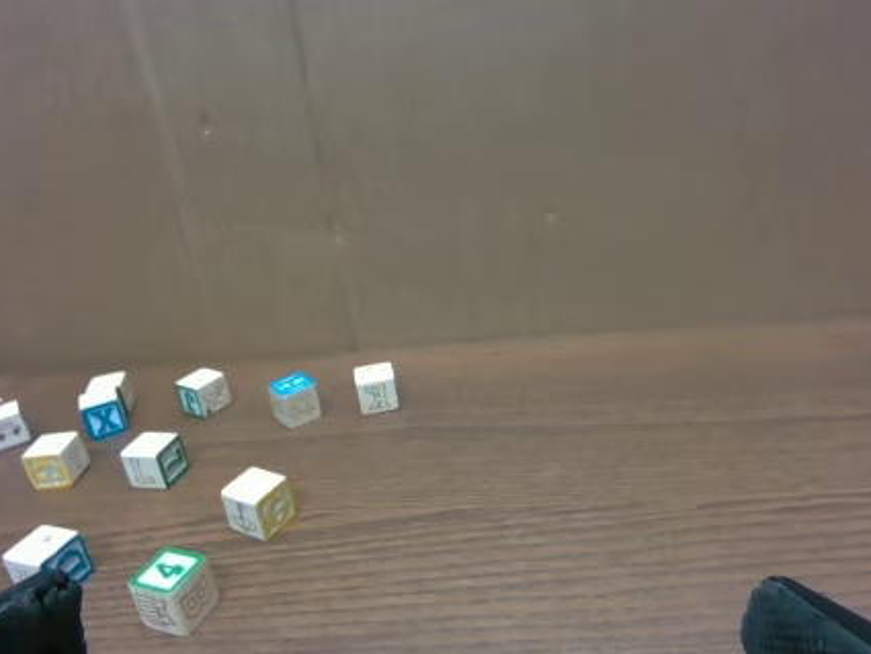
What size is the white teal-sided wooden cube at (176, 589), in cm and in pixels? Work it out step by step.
Real span ≈ 4.4 cm
Edges: (144, 622), (205, 561)
Span in the image = sqrt((205 - 144)^2 + (622 - 561)^2) = 86 px
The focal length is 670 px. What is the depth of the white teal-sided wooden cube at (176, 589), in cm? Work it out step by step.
Depth = focal length * real span / span in the image = 670 * 4.4 / 86 = 34.3 cm
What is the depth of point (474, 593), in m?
0.345
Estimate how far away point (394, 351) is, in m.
0.645
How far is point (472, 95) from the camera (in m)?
0.547
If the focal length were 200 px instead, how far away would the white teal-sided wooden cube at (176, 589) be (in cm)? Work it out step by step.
Depth = focal length * real span / span in the image = 200 * 4.4 / 86 = 10.2 cm
